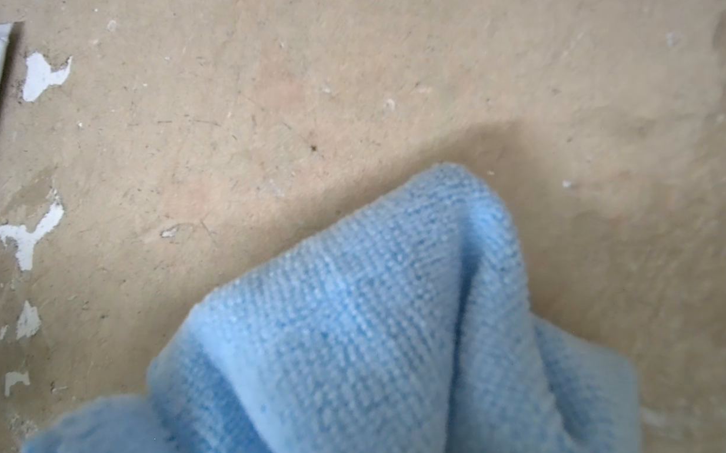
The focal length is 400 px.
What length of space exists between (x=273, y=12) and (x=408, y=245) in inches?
3.89

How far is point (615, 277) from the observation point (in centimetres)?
9.4

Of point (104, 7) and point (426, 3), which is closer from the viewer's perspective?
point (426, 3)

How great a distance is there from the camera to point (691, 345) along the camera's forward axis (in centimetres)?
8.8

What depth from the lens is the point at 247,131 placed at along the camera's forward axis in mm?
133

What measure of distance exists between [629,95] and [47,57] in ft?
0.72

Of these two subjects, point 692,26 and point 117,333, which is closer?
point 692,26

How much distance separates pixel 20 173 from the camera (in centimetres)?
17.1

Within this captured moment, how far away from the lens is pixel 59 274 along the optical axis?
0.16 metres

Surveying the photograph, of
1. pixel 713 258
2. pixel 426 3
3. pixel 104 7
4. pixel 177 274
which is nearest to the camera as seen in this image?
pixel 713 258

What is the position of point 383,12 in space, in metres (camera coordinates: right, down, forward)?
(0.006, -0.061, 0.121)

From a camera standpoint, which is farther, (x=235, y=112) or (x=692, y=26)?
(x=235, y=112)

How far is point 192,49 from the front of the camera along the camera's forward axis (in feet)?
0.47

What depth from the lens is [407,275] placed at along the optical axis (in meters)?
0.07

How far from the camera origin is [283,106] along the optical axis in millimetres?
129

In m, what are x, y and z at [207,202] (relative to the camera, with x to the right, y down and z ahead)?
(-0.053, -0.008, 0.136)

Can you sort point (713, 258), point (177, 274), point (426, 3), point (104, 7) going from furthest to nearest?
point (104, 7) → point (177, 274) → point (426, 3) → point (713, 258)

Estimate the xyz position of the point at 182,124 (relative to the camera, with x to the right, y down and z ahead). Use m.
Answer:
(-0.065, -0.034, 0.143)

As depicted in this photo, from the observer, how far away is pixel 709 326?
8.8cm

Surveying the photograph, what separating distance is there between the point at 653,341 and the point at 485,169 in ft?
0.18

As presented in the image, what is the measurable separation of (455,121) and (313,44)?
0.05 meters

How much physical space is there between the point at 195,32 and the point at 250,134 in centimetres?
4.6

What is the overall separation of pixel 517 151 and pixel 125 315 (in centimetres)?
14.1
